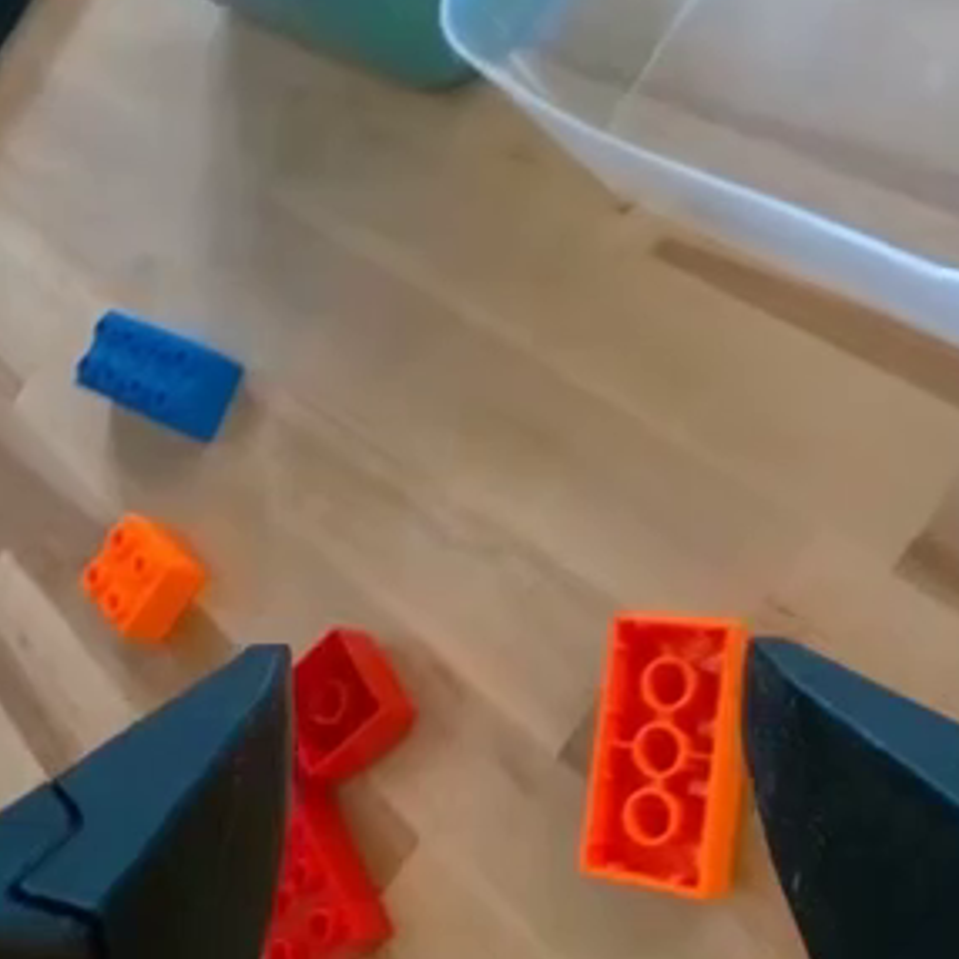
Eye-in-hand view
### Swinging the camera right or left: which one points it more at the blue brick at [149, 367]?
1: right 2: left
2: left

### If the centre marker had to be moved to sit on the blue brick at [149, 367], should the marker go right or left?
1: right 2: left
2: left

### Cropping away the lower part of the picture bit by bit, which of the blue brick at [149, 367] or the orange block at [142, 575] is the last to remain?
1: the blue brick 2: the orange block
1: the blue brick

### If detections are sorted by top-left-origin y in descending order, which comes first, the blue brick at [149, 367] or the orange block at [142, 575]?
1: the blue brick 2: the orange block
2: the orange block

